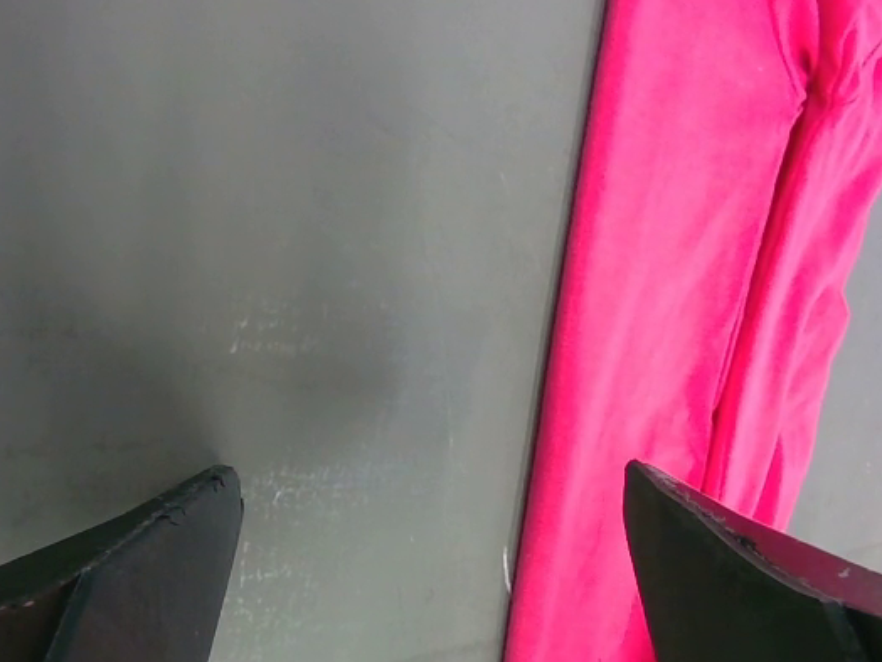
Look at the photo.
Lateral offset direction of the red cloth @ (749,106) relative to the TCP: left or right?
right
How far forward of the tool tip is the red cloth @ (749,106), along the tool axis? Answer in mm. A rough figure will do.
156 mm
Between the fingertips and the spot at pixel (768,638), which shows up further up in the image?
the fingertips
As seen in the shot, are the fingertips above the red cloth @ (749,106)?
no
